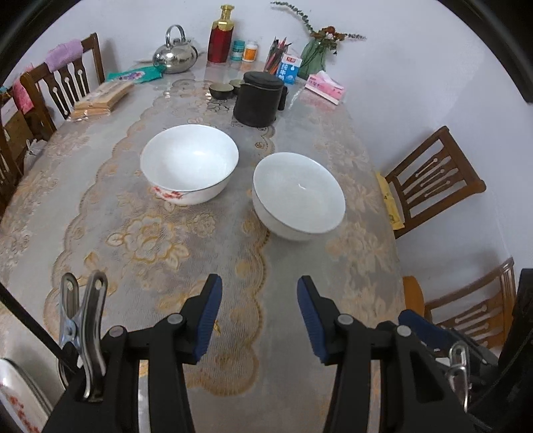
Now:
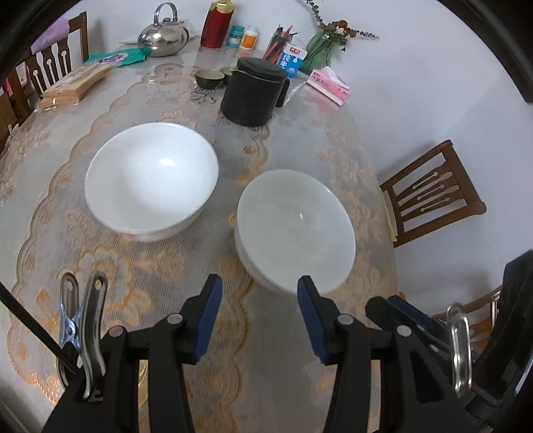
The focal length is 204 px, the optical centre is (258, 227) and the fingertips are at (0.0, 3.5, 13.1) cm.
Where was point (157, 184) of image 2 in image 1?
[191, 169]
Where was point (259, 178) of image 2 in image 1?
[266, 158]
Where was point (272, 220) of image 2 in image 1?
[279, 190]
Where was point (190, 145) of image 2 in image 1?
[215, 139]
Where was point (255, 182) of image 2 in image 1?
[262, 161]
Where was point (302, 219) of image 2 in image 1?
[301, 186]
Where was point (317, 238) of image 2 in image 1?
[314, 199]
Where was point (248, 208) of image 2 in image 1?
[260, 179]
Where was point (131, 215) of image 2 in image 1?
[173, 190]
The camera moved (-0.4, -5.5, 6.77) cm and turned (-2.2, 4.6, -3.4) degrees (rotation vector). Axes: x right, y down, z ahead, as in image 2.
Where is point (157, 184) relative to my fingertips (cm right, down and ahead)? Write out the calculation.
Match in image 1: (191, 169)
Lens distortion: significant, but it mostly cancels in the depth
Without the rotation = (191, 169) rotated by (2.2, -4.6, 3.4) degrees = (175, 154)
Parallax in y = 154 − 184 = -30 px
Pixels from centre = 154 − 227 = -73 px
Depth = (focal length × move down − pixels from centre × move ahead) ÷ parallax = (204 × (-5.5) − (-73) × 6.77) ÷ (-30) = (-1122 − (-494.21)) ÷ (-30) = -627.79 ÷ (-30) = 20.9 cm
Right of the camera ≈ -11.4 cm
Down from the camera ≈ -4.9 cm
Offset = (right, down, depth) − fingertips = (-11.4, -4.9, 20.9) − (0.0, 3.5, 13.1) = (-11.4, -8.4, 7.8) cm
Between the fingers? no
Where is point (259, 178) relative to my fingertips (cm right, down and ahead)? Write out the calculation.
Match in image 1: (266, 158)
Lens distortion: too large to triangulate
Depth by eye ≈ 18.5 cm
Right of the camera = (x − centre x) × depth ÷ focal length = (259 − 258) × 18.5 ÷ 204 = 0.1 cm
Down from the camera = (y − centre y) × depth ÷ focal length = (178 − 227) × 18.5 ÷ 204 = -4.4 cm
Offset = (right, down, depth) − fingertips = (0.1, -4.4, 18.5) − (0.0, 3.5, 13.1) = (0.1, -7.9, 5.4) cm
Between the fingers? no
